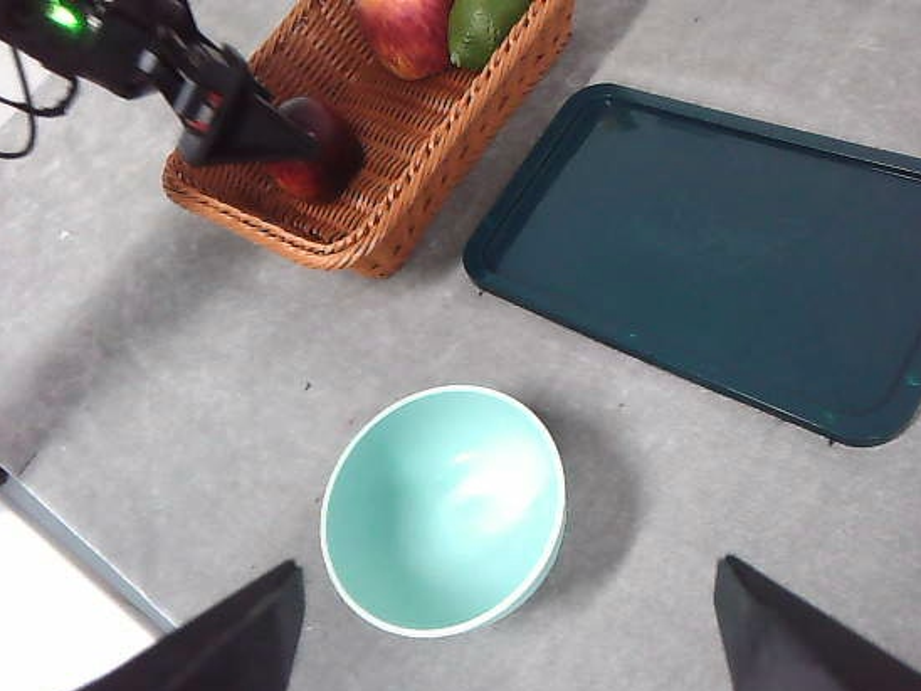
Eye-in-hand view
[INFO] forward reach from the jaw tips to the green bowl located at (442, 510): 9.9 in.
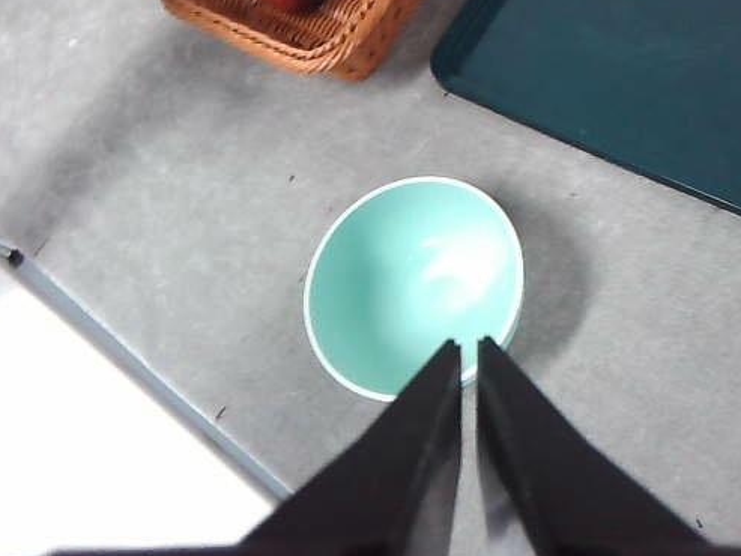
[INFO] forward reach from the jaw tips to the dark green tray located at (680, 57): 12.3 in.
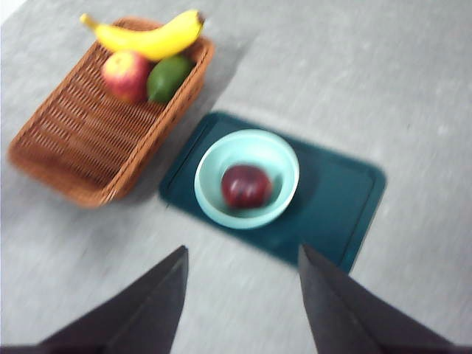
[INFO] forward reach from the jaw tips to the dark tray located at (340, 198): 10.6 in.
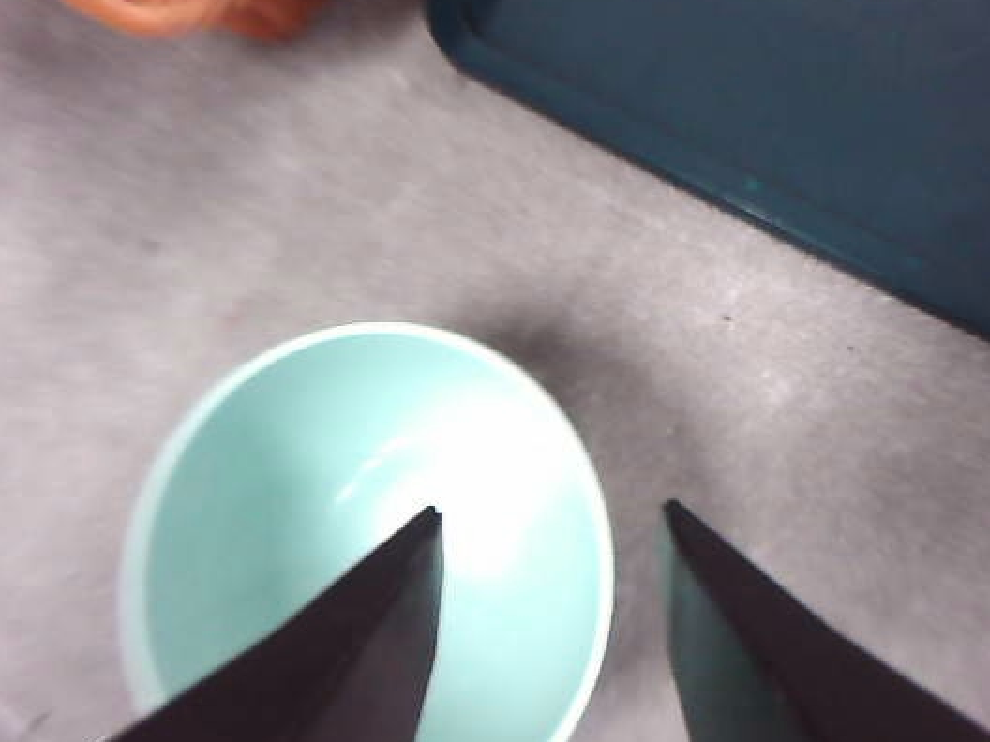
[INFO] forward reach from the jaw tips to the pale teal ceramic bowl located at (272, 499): 4.0 in.
